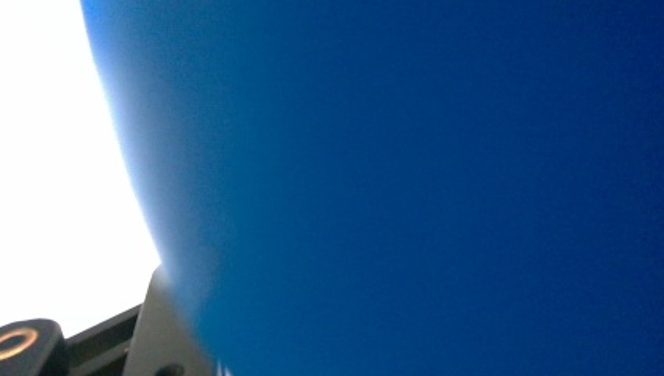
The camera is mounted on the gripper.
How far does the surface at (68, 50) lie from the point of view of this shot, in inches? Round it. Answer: 11 inches
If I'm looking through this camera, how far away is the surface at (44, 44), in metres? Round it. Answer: 0.27 metres
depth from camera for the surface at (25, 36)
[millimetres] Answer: 278 millimetres
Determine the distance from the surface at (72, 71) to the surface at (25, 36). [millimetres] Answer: 73 millimetres
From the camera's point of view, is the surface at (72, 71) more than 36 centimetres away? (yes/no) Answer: no
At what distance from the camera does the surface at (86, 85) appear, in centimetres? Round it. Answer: 24 centimetres
